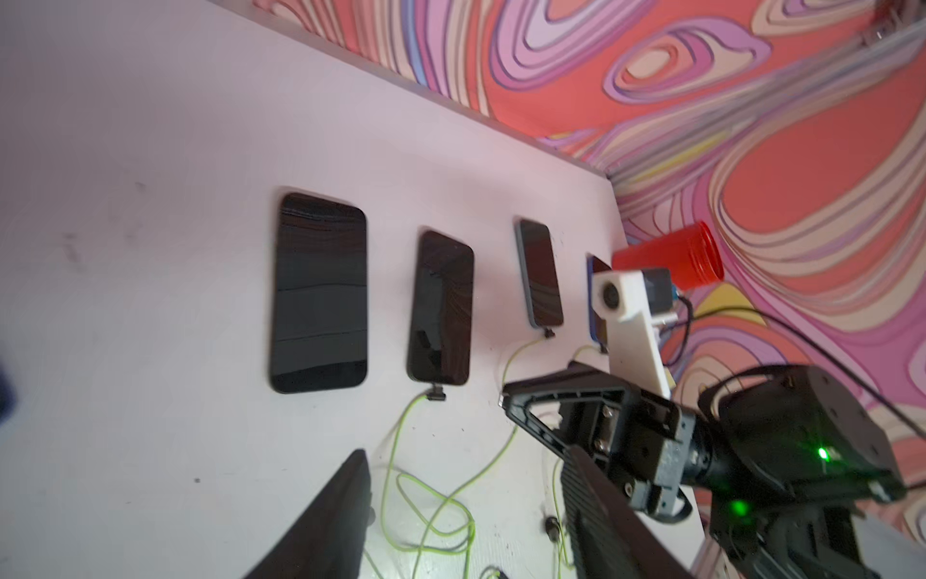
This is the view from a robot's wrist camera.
The Euclidean distance from the gripper fingertips to the black smartphone @ [320, 298] is 0.203 m.
The gap between the jaw tips and the phone @ [535, 246] is about 0.401 m.
